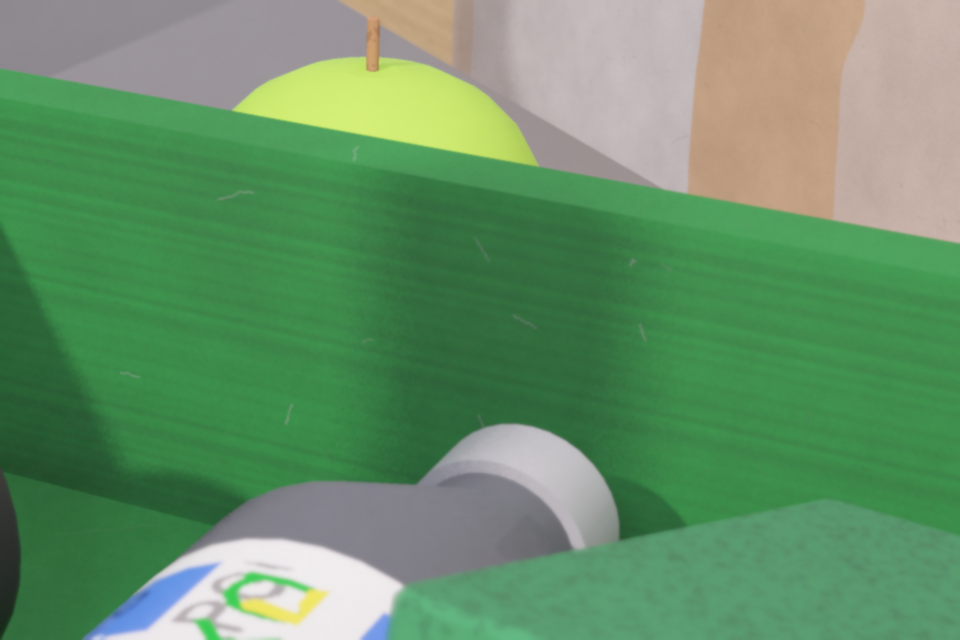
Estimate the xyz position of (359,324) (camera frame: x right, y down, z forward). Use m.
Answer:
(-0.020, 0.001, 0.360)

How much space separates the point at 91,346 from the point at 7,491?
81 mm

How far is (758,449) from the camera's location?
13.34 inches

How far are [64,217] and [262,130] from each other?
0.040 meters

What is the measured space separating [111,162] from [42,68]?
0.916 ft

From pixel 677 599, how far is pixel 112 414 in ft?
0.644

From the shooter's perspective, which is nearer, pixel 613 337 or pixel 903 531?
pixel 903 531

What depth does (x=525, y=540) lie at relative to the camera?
29.4cm

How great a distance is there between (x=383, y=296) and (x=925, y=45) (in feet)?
1.345

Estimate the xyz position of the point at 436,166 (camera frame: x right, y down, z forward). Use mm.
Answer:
(-7, -24, 350)

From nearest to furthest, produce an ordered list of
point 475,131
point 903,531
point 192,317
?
point 903,531
point 192,317
point 475,131

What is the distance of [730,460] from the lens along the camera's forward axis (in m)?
0.342

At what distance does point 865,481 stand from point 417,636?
6.02 inches

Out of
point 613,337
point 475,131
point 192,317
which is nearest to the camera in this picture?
point 613,337

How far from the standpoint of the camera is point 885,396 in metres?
0.327

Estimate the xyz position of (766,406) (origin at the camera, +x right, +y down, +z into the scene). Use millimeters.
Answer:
(44, 13, 336)

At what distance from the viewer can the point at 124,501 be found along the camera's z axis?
1.292ft

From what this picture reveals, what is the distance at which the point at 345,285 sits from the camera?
359 millimetres

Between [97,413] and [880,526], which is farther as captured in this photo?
[97,413]

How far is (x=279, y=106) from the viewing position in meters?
0.415

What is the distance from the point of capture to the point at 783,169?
803 mm

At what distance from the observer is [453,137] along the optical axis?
41.0cm

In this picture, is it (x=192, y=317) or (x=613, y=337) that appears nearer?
(x=613, y=337)
